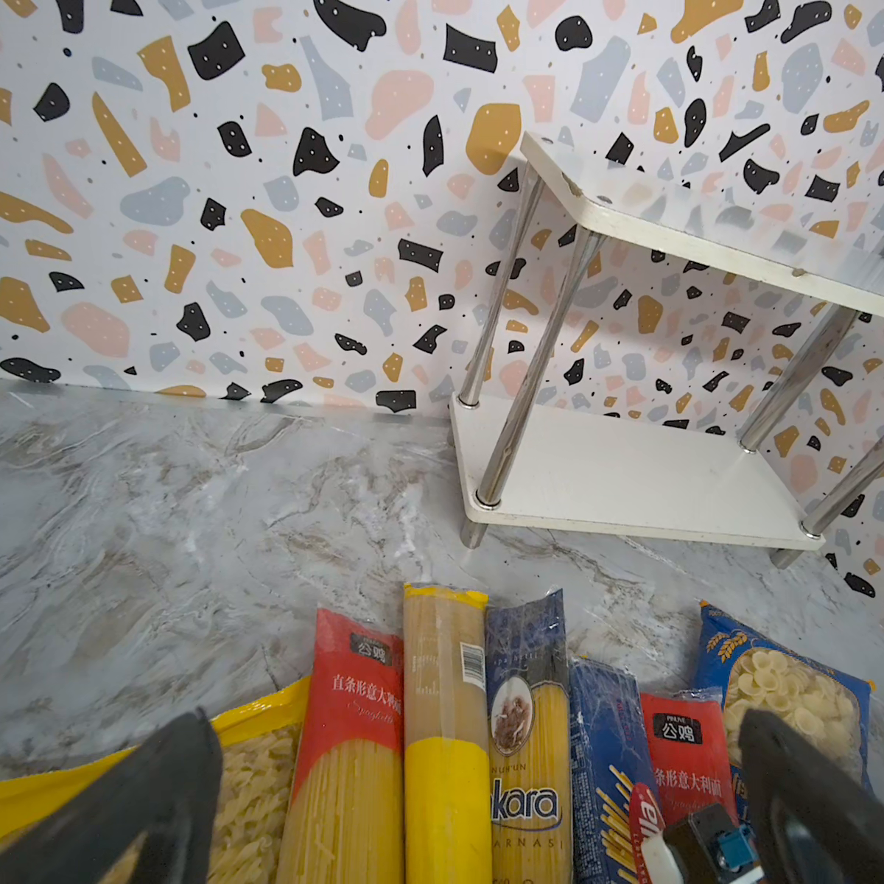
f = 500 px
The Euclidean distance from the gripper fingertips to the red pack at (357, 673) is 31.1 cm.
From the hand's current position, the yellow bag at (259, 728) is to the left.
The fingertips would draw level with the yellow bag at (259, 728) after a forward move of 17.2 cm.
